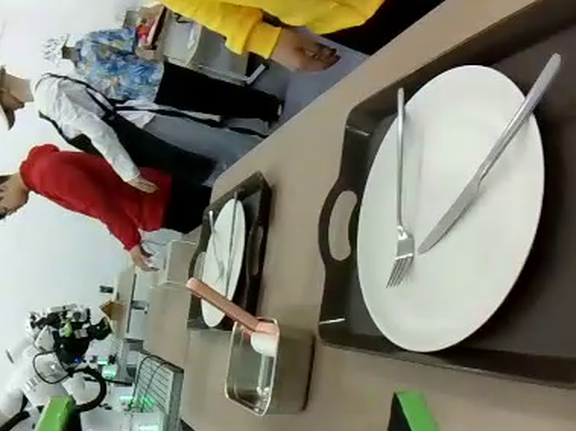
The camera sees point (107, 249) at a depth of 4.146 m.
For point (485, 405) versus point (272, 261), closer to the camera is point (485, 405).
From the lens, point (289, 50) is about 1.000 m away.
